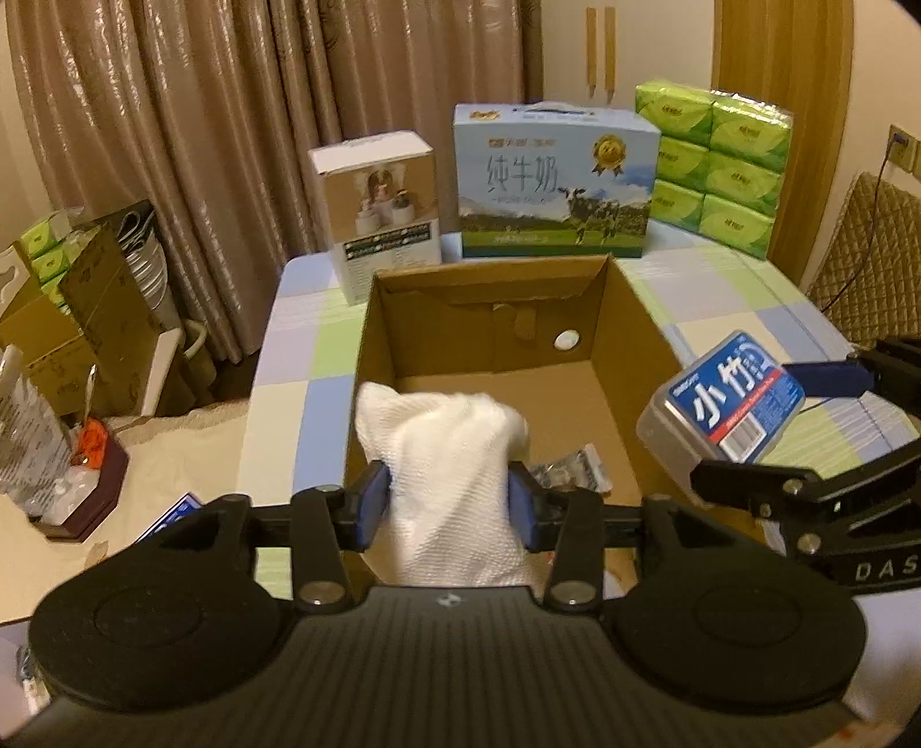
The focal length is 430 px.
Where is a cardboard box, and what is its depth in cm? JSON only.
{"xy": [372, 185], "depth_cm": 44.7}
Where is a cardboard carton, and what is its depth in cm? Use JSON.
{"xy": [110, 328], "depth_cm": 81.0}
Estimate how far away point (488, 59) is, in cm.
113.7
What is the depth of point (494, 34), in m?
1.069
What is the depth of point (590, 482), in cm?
31.8
